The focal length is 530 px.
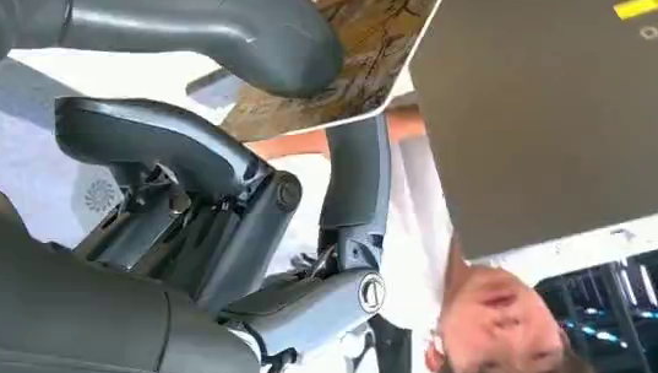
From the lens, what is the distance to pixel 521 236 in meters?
0.299

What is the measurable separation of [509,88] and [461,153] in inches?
2.21

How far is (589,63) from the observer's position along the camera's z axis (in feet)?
1.095

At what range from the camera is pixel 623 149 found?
302mm

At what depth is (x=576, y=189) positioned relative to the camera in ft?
0.986

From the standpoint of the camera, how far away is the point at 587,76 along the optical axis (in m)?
0.330

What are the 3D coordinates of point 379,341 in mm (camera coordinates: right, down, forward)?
(183, 563, 1935)

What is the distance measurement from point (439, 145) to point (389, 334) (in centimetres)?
172.3

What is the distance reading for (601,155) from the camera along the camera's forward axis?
1.002 ft

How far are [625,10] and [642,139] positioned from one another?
9.9cm

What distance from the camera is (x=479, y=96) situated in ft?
1.142

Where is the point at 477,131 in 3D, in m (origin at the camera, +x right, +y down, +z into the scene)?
(0.095, -0.035, 0.337)

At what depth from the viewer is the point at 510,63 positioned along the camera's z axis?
35.2 cm

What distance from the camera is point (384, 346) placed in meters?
1.937

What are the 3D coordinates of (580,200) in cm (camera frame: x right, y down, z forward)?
(14.2, 0.8, 29.7)

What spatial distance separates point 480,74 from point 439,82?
0.028 meters
